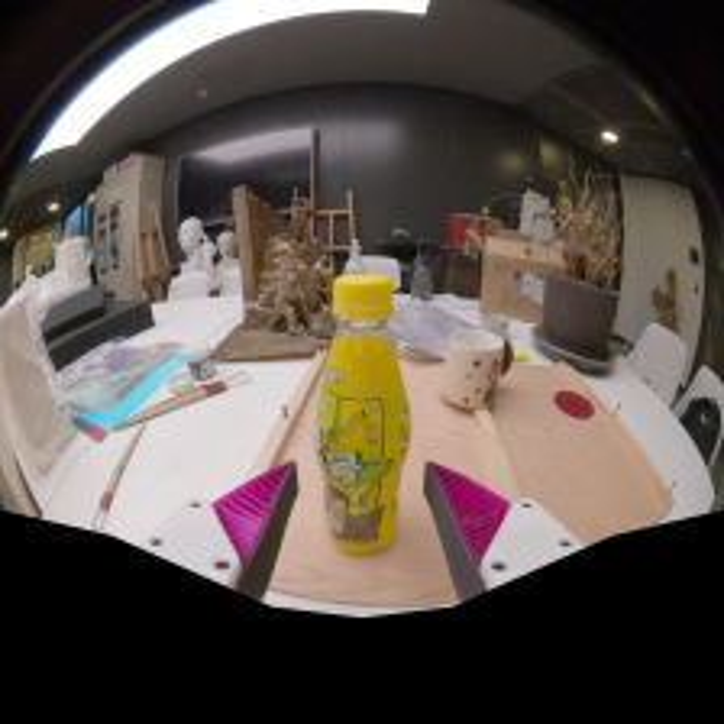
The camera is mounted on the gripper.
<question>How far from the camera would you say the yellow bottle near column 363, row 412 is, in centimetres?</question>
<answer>I'd estimate 14.4 centimetres.</answer>
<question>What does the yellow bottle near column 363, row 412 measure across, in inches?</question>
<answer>The yellow bottle near column 363, row 412: about 2.0 inches.</answer>
